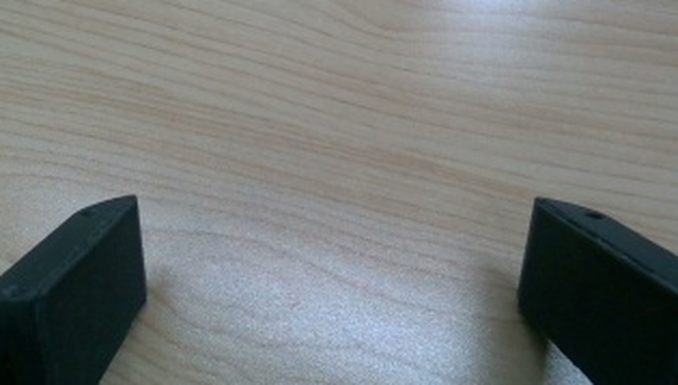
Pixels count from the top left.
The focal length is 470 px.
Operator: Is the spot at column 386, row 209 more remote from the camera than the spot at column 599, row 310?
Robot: yep
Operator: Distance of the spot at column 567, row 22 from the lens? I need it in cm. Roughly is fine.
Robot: 16
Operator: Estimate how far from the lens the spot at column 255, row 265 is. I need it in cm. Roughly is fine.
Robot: 10
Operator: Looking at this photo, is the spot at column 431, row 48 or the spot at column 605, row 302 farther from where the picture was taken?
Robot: spot at column 431, row 48
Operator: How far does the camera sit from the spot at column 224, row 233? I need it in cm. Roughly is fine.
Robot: 11
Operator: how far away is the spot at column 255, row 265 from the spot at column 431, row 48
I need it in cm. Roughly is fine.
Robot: 9
